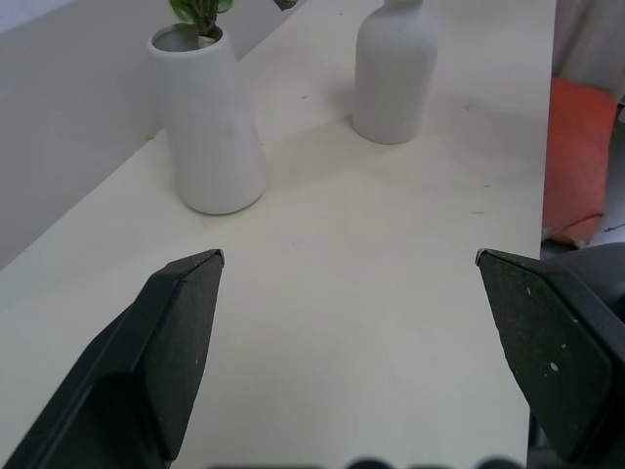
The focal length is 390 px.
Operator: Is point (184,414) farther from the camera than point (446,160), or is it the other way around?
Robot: point (446,160)
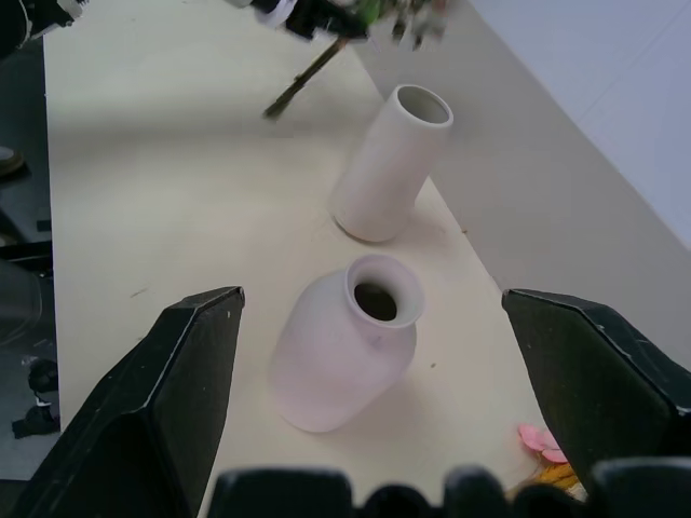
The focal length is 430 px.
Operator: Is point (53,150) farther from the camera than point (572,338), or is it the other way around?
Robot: point (53,150)
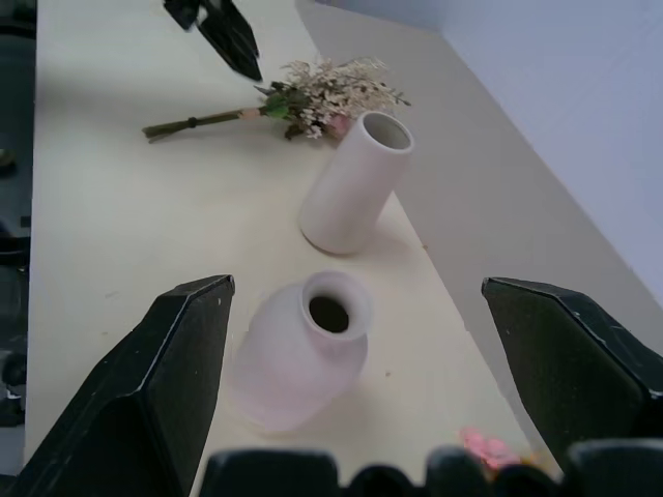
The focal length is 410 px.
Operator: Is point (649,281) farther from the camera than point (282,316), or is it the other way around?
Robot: point (649,281)
